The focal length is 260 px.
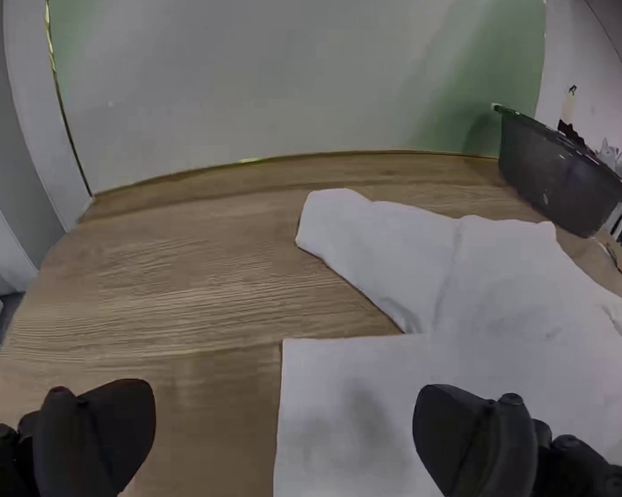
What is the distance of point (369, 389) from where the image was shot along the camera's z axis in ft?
0.481

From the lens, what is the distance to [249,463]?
0.108 metres

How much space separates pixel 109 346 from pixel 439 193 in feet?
1.492

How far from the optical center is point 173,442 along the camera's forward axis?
10.9 centimetres

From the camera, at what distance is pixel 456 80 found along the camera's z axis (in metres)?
0.423

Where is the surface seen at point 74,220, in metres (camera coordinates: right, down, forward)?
(-0.362, -0.049, 0.281)

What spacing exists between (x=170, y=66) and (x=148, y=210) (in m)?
0.222

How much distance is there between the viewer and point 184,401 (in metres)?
0.131

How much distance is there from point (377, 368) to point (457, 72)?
1.936 feet

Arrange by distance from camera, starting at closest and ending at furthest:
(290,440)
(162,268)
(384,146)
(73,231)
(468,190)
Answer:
(290,440), (162,268), (73,231), (468,190), (384,146)

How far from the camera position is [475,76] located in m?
0.422

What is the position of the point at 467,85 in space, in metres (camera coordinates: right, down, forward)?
(0.356, -0.365, 0.434)

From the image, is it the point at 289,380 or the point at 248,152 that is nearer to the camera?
the point at 289,380

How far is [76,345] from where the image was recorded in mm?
143

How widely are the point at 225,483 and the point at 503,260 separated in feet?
1.001

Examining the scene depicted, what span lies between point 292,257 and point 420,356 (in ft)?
0.465

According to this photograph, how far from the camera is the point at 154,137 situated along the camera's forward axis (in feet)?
1.095

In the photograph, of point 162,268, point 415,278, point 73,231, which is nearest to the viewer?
point 415,278

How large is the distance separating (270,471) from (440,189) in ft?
1.394

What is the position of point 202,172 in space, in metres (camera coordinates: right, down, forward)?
(-0.178, -0.130, 0.389)

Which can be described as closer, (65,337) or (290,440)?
(290,440)

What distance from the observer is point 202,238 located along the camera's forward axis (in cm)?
25.8

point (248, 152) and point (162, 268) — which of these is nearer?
point (162, 268)
